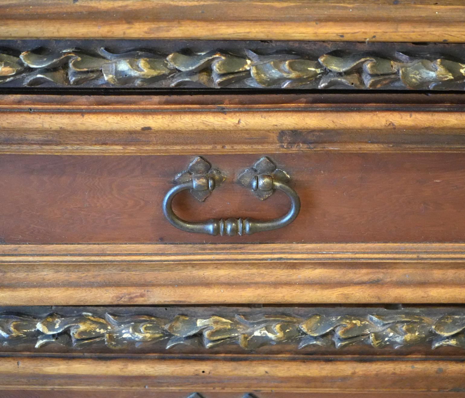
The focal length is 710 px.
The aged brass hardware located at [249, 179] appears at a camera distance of 59.9 cm.
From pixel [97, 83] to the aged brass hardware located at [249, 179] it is 14.9 cm.
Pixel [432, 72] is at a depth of 53.9 cm.
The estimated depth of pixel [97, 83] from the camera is 55.2 cm.
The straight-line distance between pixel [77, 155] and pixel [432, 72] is 29.4 cm.
